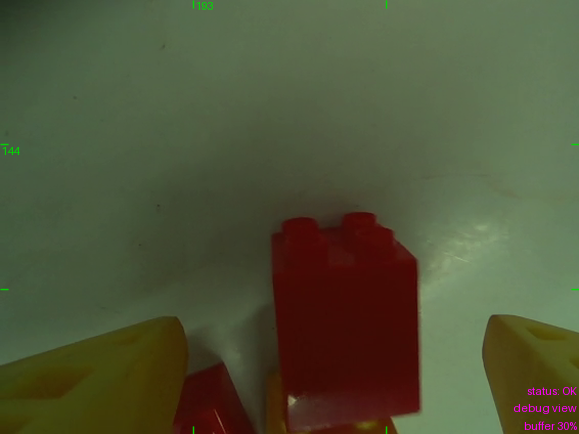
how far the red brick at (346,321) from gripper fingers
Estimated at 0.4 inches.
